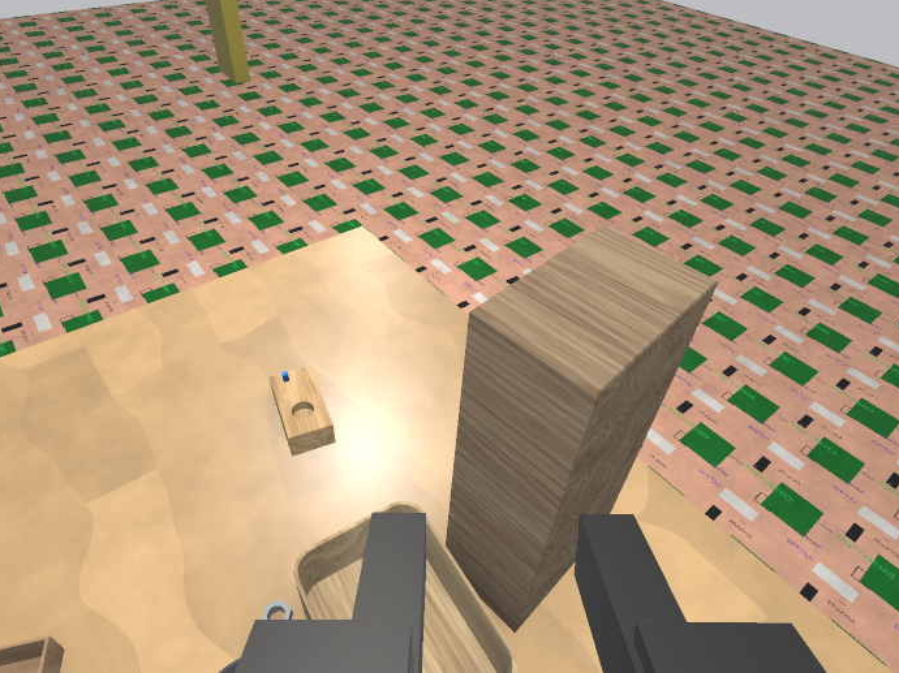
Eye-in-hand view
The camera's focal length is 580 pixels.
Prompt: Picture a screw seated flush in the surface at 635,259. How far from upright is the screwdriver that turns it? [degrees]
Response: ~0°.

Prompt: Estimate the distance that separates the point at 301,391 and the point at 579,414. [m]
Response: ~0.295 m.

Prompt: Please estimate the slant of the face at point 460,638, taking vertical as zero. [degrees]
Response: ~90°.

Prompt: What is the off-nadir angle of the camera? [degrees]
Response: ~46°.

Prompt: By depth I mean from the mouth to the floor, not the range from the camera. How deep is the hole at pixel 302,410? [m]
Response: ~0.008 m.

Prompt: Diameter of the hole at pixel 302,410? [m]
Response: ~0.017 m.

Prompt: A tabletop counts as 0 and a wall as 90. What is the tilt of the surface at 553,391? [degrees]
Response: ~90°.

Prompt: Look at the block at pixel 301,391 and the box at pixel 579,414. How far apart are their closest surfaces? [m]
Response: ~0.127 m.

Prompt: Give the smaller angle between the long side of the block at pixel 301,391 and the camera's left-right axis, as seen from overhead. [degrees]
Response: ~65°.

